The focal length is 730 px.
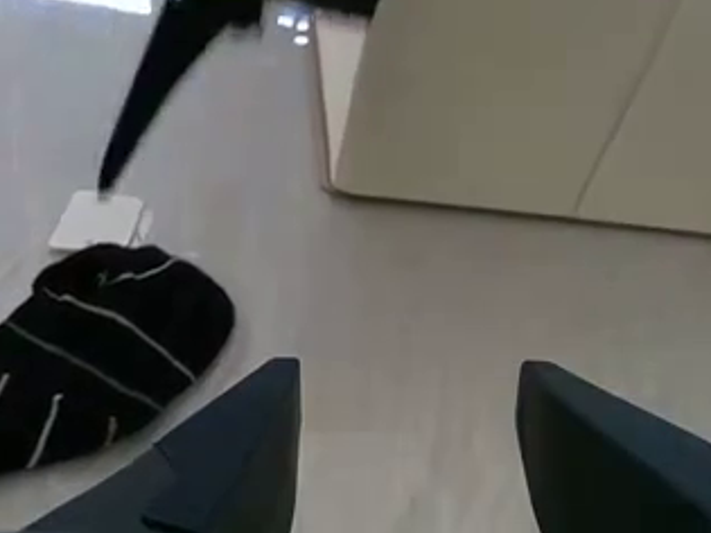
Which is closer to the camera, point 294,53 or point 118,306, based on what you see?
point 118,306

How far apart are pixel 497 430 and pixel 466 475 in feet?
0.098

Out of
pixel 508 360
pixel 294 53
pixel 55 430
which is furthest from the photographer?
pixel 294 53

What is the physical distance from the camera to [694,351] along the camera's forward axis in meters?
0.376

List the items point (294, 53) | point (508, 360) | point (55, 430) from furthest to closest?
point (294, 53), point (508, 360), point (55, 430)

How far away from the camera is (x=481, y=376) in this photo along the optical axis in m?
0.331

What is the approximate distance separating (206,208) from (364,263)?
0.088m

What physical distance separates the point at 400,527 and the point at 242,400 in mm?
195

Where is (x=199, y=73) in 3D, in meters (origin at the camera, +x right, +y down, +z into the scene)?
(-0.107, -0.132, 0.494)

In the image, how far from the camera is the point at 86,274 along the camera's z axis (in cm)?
30.6

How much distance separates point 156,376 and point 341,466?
0.080 meters

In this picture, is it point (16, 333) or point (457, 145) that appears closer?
point (16, 333)

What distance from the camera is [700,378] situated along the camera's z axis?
360 millimetres

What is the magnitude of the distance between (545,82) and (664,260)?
136 millimetres

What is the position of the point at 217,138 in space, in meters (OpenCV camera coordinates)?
(-0.083, -0.077, 0.436)

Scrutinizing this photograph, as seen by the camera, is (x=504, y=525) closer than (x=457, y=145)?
Yes

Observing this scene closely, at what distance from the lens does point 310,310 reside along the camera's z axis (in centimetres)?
34.0

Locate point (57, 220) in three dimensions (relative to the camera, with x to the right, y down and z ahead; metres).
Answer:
(-0.146, -0.023, 0.350)

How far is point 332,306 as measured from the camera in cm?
34.6

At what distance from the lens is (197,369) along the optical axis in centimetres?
29.3

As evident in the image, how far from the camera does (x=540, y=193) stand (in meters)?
0.423

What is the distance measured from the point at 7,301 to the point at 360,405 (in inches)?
6.14

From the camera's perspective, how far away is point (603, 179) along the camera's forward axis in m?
0.419
